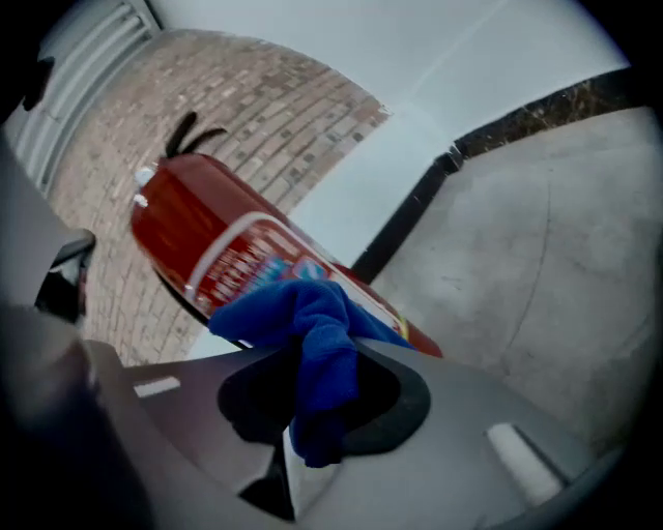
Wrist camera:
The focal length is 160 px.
I want the one farther from the camera, pixel (432, 315) or pixel (290, 158).

pixel (290, 158)

How far is pixel (399, 217) from me, looking through this camera, in cm? Digits only.

46.5

Does pixel (376, 285) sit beyond the 80 centimetres mark from the camera? Answer yes or no.

no

Find the distance between pixel (334, 387) and pixel (399, 217). Give it in cm. Digits only.

49.5

i need the depth for pixel (334, 387)
Give it in cm. Digits only.

6.9

